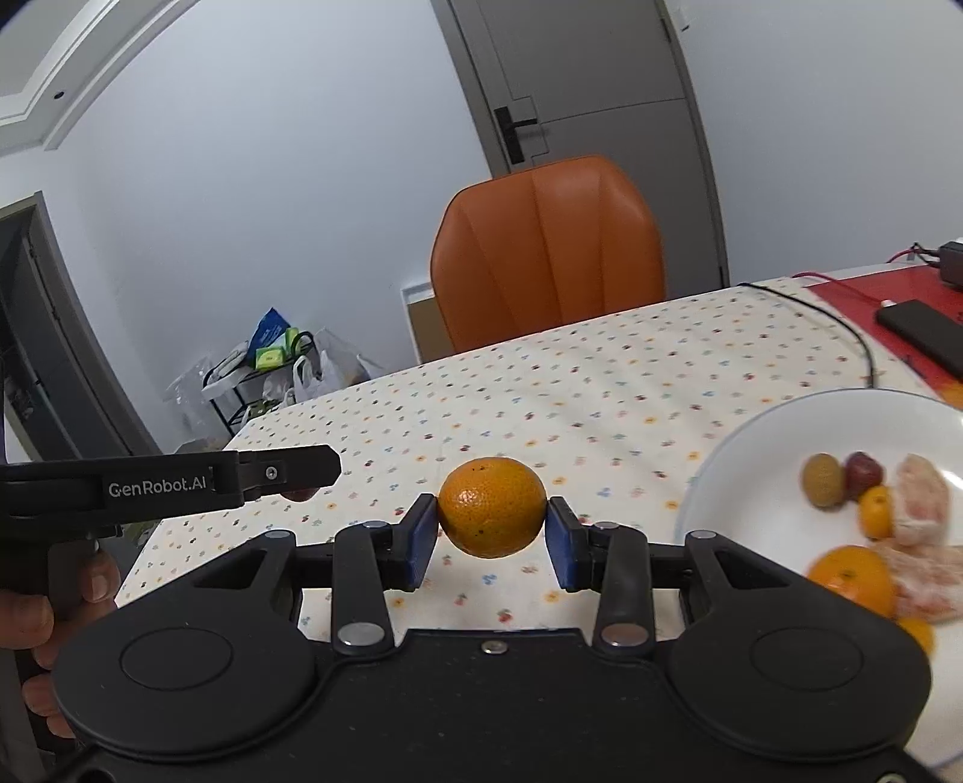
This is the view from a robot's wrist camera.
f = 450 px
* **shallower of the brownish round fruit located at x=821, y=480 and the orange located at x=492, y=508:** The orange
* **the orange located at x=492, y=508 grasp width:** 1.3 inches
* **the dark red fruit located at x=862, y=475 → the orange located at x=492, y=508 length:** 7.5 inches
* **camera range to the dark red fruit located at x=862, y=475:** 6.6 inches
